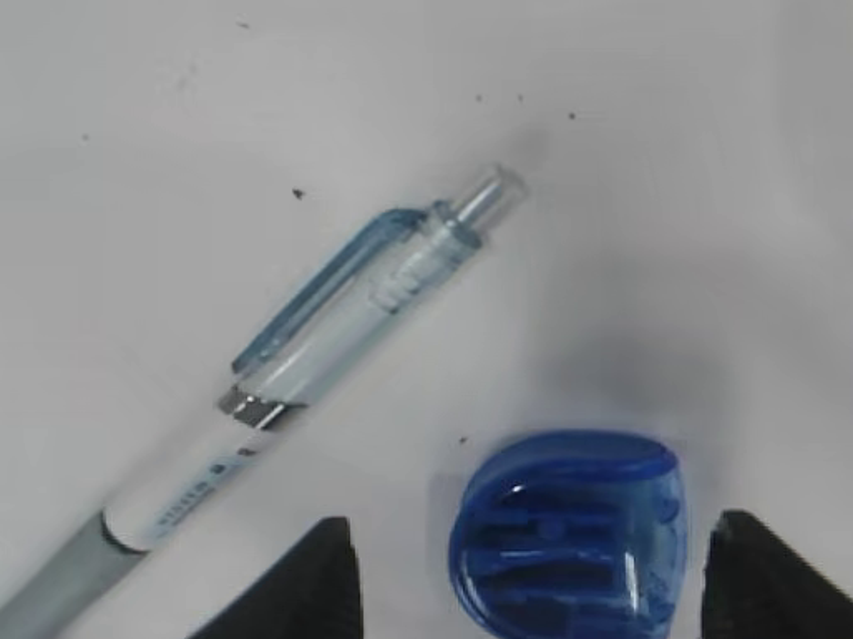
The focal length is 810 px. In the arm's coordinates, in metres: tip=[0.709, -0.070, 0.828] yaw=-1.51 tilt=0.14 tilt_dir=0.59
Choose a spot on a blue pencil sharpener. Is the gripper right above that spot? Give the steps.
Blue pencil sharpener: pixel (568, 545)
Spot straight below the gripper: (531, 491)
Gap right in the image ≈ 0.006 m
Gap up in the image ≈ -0.010 m
Image right, in the arm's axes = (cos(yaw), sin(yaw)) = (cos(-1.51), sin(-1.51)) = (0.061, -0.998)
Image up, in the arm's axes = (-sin(yaw), cos(yaw)) = (0.998, 0.061)
Move = gap right · image right + gap up · image up = 0.006 · (0.061, -0.998) + (-0.010) · (0.998, 0.061) = (-0.010, -0.007) m
Goal = tip + move = (0.709, -0.070) + (-0.010, -0.007) = (0.699, -0.077) m
Length of the move = √((-0.010)² + (-0.007)²) = 0.012 m
Lined up (within 0.02 m)? 0.012 < 0.02, so yes
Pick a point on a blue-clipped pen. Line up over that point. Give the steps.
Blue-clipped pen: pixel (284, 382)
Spot straight below the gripper: (531, 491)
Gap right in the image ≈ -0.043 m
Gap up in the image ≈ 0.015 m
Image right, in the arm's axes = (cos(yaw), sin(yaw)) = (cos(-1.51), sin(-1.51)) = (0.061, -0.998)
Image up, in the arm's axes = (-sin(yaw), cos(yaw)) = (0.998, 0.061)
Move = gap right · image right + gap up · image up = -0.043 · (0.061, -0.998) + 0.015 · (0.998, 0.061) = (0.012, 0.044) m
Goal = tip + move = (0.709, -0.070) + (0.012, 0.044) = (0.721, -0.026) m
Length of the move = √(0.012² + 0.044²) = 0.046 m
Lined up before moving (within 0.02 m)? 0.046 ≥ 0.02, so no
